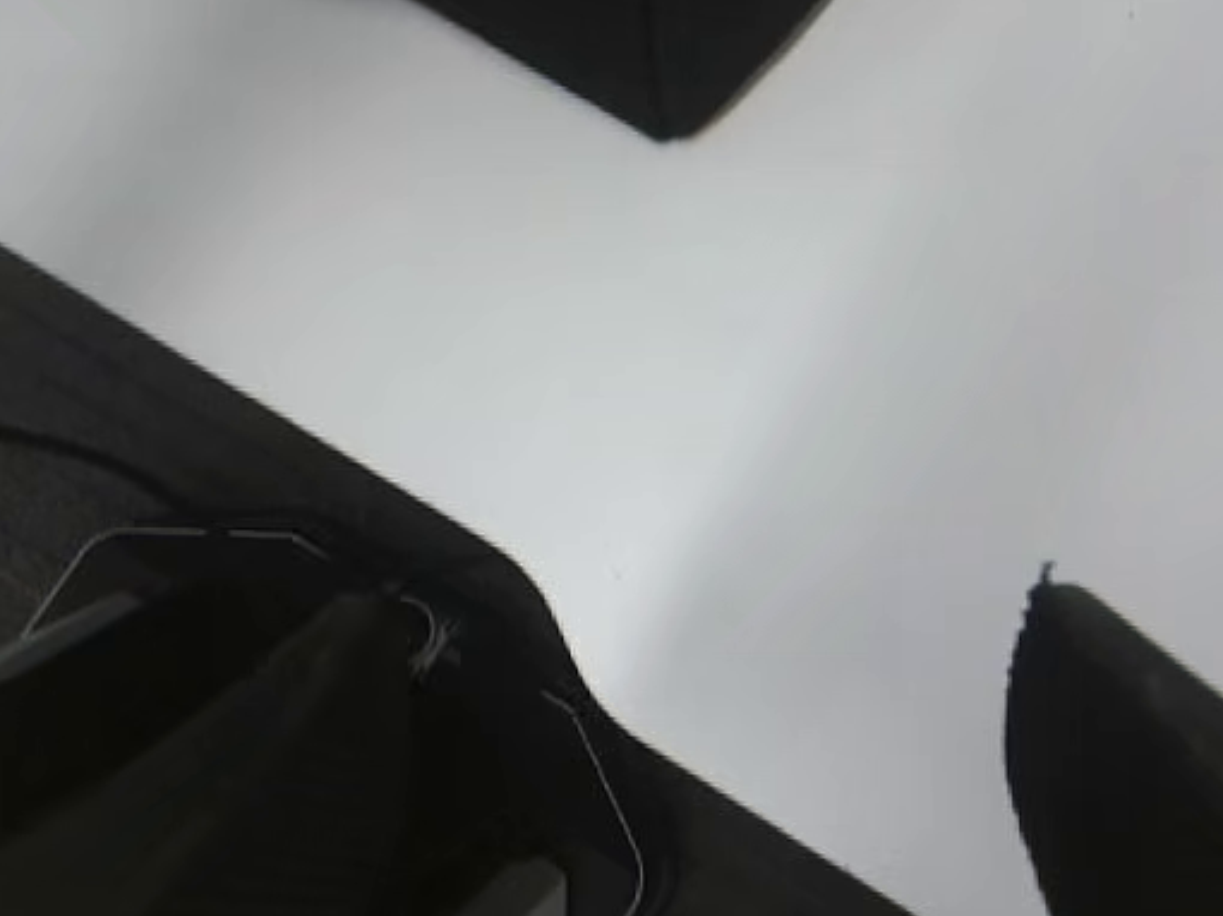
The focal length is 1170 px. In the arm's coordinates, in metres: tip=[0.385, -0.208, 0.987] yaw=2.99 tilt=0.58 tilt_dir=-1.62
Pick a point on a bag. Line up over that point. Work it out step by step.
Bag: at (631, 10)
Going straight down, the gripper lands at: (745, 644)
Gap right in the picture ≈ -0.025 m
Gap up in the picture ≈ 0.156 m
Picture right, in the arm's axes = (cos(yaw), sin(yaw)) = (cos(2.99), sin(2.99)) = (-0.989, 0.151)
Picture up, in the arm's axes = (-sin(yaw), cos(yaw)) = (-0.151, -0.989)
Move = gap right × picture right + gap up × picture up = -0.025 × (-0.989, 0.151) + 0.156 × (-0.151, -0.989) = (0.001, -0.158) m
New position = tip + move = (0.385, -0.208) + (0.001, -0.158) = (0.386, -0.366) m
Distance to move = √(0.001² + (-0.158)²) = 0.158 m
Lined up before moving (within 0.02 m)? 0.158 ≥ 0.02, so no
